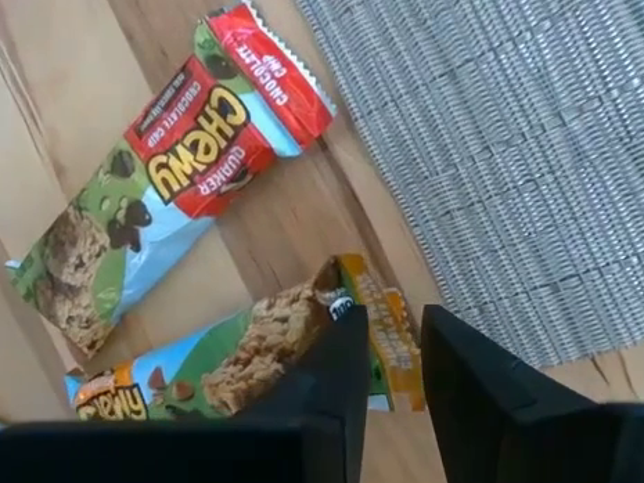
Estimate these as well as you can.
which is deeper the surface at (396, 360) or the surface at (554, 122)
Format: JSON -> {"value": "surface at (396, 360)"}
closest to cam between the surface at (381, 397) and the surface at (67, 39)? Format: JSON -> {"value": "surface at (381, 397)"}
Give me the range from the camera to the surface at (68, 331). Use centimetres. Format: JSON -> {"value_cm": 15.5}
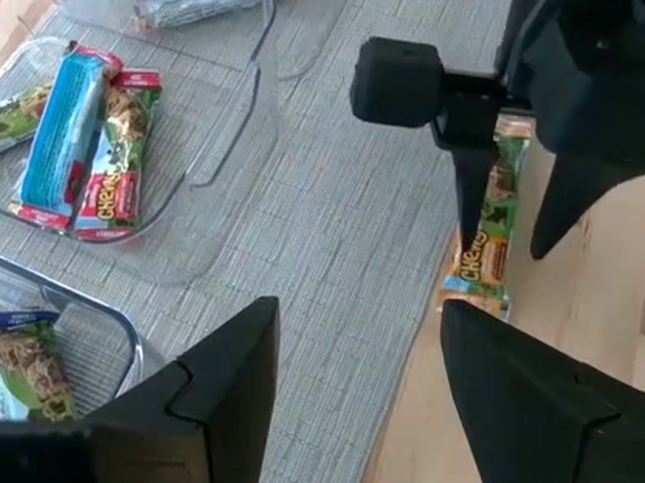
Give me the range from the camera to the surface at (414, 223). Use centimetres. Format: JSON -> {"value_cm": 33.4}
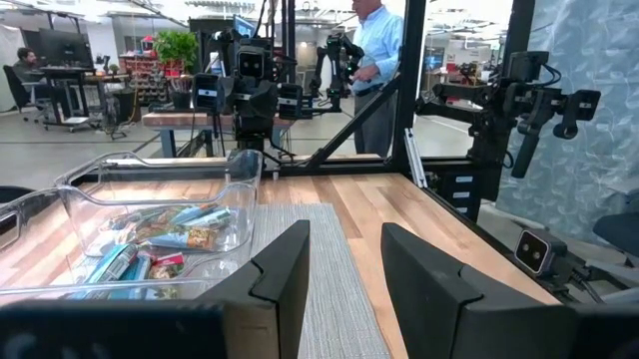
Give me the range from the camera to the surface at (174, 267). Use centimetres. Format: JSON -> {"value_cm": 39.6}
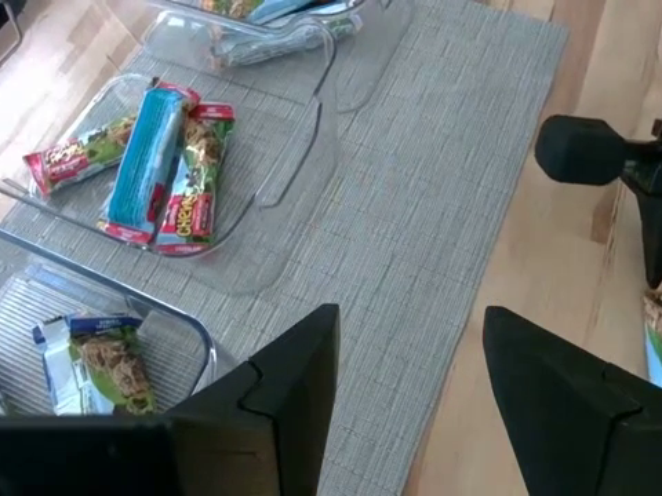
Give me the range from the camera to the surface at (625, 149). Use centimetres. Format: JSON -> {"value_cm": 24.9}
